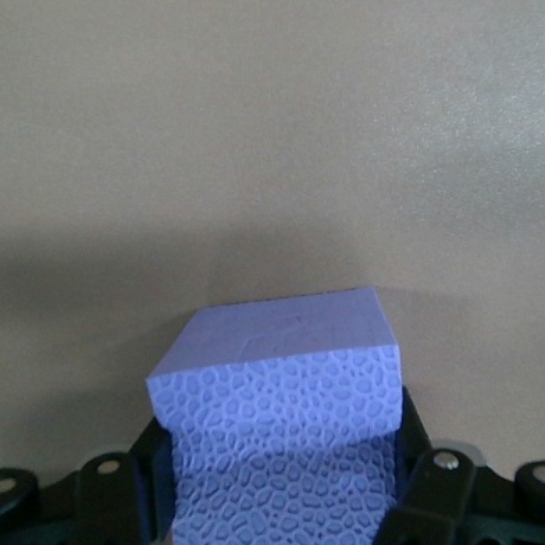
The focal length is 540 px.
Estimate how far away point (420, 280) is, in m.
0.186
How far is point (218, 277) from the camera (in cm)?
18.8
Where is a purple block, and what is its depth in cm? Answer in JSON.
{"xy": [264, 385], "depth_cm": 12.2}
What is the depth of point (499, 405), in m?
0.188
